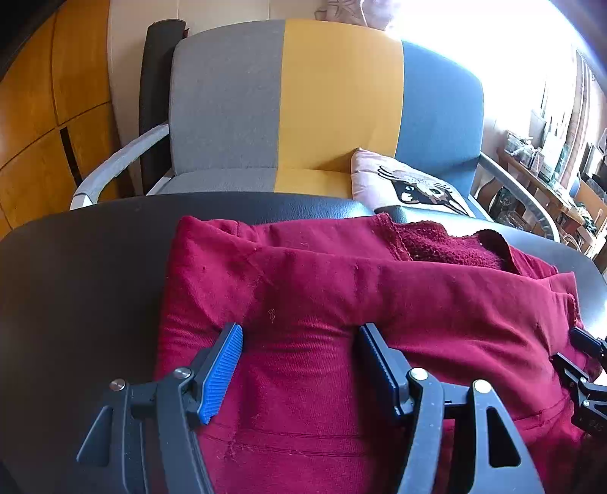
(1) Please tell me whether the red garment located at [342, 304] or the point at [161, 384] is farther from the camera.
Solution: the red garment located at [342, 304]
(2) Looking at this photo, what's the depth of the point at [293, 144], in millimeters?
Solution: 654 millimeters
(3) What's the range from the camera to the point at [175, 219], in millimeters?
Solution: 213 millimeters
